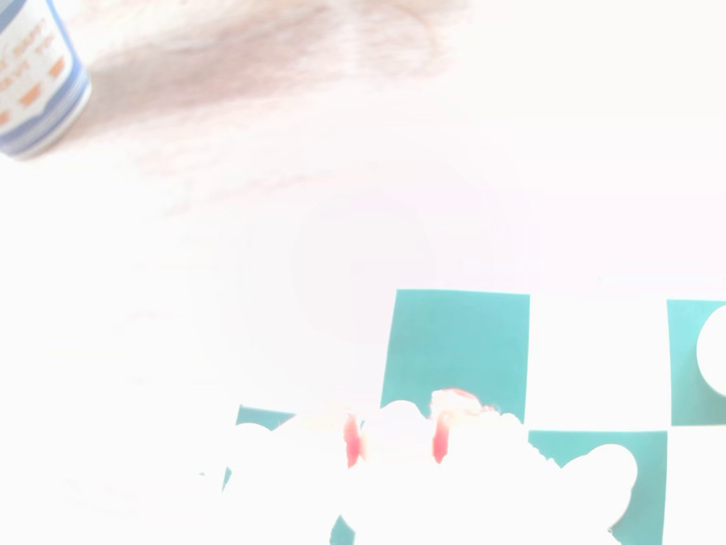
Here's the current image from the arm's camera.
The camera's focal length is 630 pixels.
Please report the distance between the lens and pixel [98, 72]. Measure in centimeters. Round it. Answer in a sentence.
In camera coordinates, pixel [98, 72] has a depth of 27 centimeters.
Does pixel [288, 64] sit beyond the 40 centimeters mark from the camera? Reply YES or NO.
NO
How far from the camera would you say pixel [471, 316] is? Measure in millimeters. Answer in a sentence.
Seen from the camera, pixel [471, 316] lies at a depth of 163 millimeters.
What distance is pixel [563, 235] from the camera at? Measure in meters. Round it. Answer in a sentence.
The depth of pixel [563, 235] is 0.17 meters.
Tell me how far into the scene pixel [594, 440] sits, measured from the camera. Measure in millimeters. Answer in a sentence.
From where the picture was taken, pixel [594, 440] is about 138 millimeters away.
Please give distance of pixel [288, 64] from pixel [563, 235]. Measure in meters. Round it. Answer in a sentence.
From pixel [288, 64] to pixel [563, 235] it is 0.13 meters.
